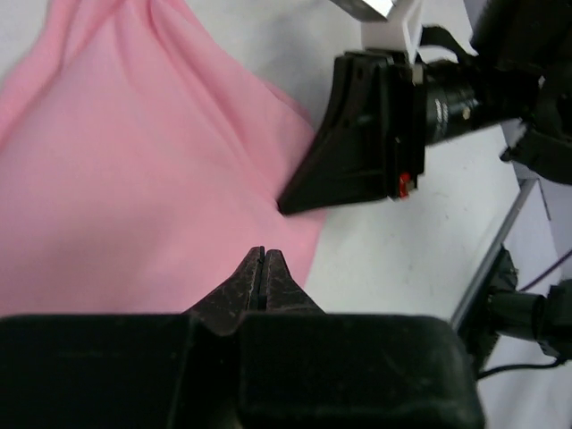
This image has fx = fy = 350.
**Calculate the distance from the spot at pixel <189, 38> to the spot at pixel <468, 99>. I need it in centimeters.**
Roughly 19.8 cm in a straight line.

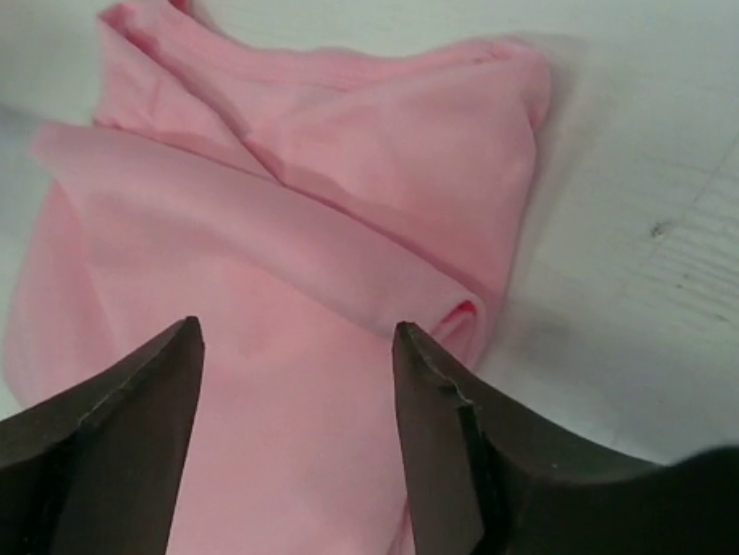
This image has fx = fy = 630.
**Calculate the distance from the spot at pixel <241, 55> to the spot at pixel <630, 108>. I need it in centimeters.**
Roughly 16.7 cm in a straight line.

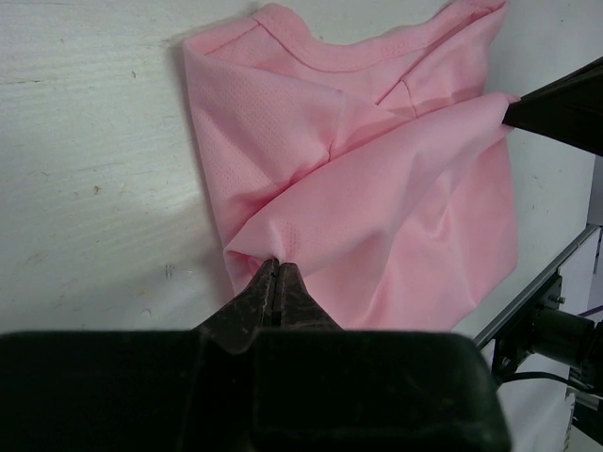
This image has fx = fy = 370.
**Calculate the distance from the spot at pixel <410, 185> to the spot at pixel <108, 146>. I need it in centimeters.**
Roughly 14.8 cm in a straight line.

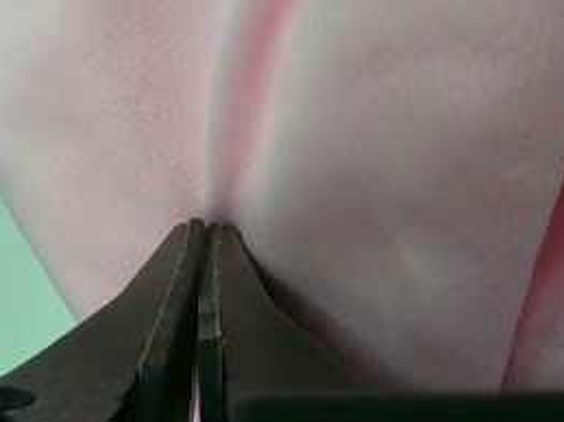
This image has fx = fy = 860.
**Calculate the distance from the spot at pixel <323, 77> to the spot at pixel <427, 53>. I need it in centimeters.**
Roughly 1.7 cm in a straight line.

